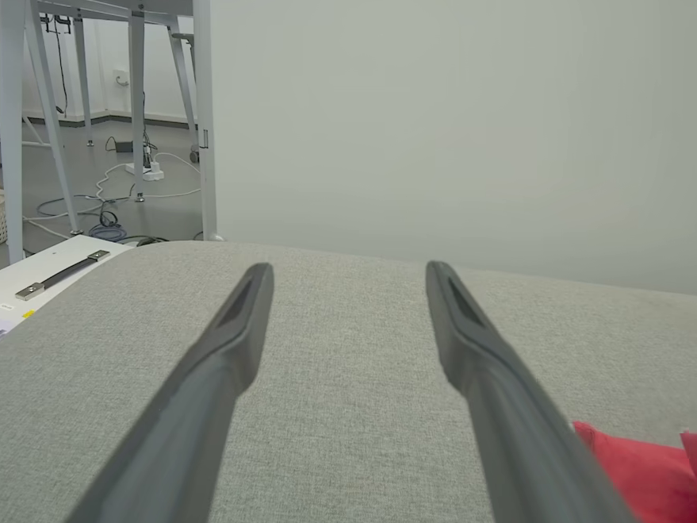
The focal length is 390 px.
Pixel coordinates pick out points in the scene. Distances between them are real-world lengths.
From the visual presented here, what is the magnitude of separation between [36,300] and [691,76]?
3.809ft

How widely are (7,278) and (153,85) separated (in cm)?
232.0

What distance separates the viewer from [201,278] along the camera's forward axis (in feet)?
1.409

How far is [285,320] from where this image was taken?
37.1 centimetres

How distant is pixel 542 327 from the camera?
0.404 meters

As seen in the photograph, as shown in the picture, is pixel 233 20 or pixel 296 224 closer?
pixel 233 20

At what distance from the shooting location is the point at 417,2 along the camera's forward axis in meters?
0.576

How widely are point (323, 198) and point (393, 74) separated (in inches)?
9.81

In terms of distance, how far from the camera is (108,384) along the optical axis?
0.289 m

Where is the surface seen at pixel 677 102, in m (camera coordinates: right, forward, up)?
(0.528, 0.611, 0.254)

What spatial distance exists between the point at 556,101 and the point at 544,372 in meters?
0.485

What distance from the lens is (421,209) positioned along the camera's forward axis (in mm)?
732

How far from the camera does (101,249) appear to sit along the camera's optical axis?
2.806ft

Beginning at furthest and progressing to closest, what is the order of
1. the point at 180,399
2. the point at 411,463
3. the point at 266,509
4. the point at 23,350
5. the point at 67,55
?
the point at 67,55, the point at 23,350, the point at 411,463, the point at 266,509, the point at 180,399

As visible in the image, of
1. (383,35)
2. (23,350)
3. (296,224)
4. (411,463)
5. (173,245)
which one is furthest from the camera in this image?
(296,224)

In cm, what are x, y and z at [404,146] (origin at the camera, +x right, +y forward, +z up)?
(9.8, 67.9, 20.4)

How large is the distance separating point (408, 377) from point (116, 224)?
1370 millimetres

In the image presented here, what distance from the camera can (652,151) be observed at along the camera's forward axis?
648 mm

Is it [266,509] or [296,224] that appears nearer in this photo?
[266,509]

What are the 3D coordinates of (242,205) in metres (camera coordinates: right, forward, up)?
(-0.212, 0.762, 0.114)

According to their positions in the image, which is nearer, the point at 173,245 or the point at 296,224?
the point at 173,245

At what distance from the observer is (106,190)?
1637 mm

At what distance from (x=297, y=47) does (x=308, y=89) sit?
6.7 cm
